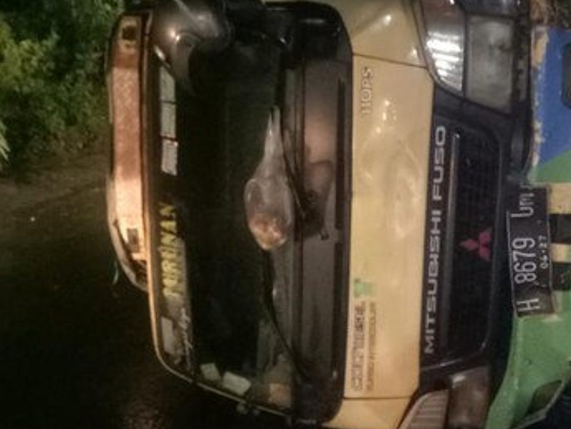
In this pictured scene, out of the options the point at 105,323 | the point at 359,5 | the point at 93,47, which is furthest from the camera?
the point at 93,47

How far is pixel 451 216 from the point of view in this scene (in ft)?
11.8

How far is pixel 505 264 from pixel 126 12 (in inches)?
81.2

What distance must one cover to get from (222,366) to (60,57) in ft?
24.0

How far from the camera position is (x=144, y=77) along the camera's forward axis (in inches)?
156

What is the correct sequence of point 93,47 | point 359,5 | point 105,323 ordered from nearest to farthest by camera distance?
1. point 359,5
2. point 105,323
3. point 93,47

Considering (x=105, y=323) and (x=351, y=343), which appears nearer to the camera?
(x=351, y=343)

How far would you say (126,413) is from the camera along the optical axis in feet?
15.4

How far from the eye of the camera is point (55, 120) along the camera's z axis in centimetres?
991

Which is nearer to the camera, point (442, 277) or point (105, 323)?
point (442, 277)

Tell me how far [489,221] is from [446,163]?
11.0 inches

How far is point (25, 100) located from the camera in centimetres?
970

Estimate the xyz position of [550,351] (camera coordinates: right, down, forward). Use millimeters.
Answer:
(1003, 522, 3794)

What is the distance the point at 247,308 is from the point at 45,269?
11.5ft

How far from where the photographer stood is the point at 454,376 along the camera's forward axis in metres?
3.71

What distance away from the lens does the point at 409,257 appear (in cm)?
358

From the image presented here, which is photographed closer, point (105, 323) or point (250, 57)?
point (250, 57)

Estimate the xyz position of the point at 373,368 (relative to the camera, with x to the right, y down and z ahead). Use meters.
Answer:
(0.32, 0.55, 3.65)

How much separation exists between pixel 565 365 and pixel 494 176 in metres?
0.82

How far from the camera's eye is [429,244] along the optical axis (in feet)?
11.8

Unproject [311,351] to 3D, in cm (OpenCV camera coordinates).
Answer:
(10, 50, 368)

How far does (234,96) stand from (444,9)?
80cm

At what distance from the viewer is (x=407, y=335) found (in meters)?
3.64
